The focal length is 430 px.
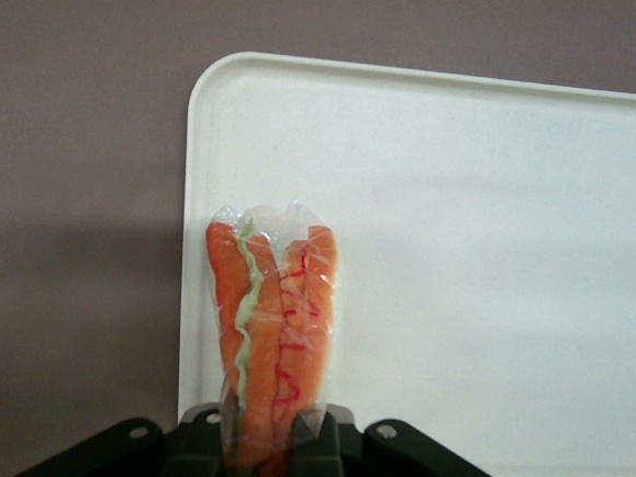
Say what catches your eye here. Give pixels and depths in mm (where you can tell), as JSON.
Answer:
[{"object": "tray", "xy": [483, 255], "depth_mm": 270}, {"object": "clear-wrapped sandwich", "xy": [274, 331]}]

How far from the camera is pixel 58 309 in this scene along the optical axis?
24.9cm

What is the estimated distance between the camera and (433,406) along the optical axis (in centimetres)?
27.9

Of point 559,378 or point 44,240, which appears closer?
point 44,240

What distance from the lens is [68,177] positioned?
9.46 inches

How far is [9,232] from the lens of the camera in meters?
0.241

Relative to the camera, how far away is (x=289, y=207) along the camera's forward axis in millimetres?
251

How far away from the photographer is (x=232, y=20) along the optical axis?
9.41 inches

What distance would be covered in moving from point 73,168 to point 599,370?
14.11 inches

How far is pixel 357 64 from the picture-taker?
0.241 meters

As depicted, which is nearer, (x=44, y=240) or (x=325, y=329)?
(x=325, y=329)

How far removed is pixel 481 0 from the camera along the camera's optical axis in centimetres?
25.2

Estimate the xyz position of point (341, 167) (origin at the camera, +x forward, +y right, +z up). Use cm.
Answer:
(25.3, 1.3, 4.2)

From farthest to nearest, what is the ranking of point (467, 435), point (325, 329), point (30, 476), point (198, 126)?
point (467, 435), point (198, 126), point (325, 329), point (30, 476)

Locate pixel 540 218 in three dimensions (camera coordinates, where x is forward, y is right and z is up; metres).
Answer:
(0.271, 0.141, 0.013)

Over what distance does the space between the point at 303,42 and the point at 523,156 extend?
149 mm

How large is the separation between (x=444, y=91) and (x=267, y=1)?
11.3 cm

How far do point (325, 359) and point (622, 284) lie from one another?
24.5cm
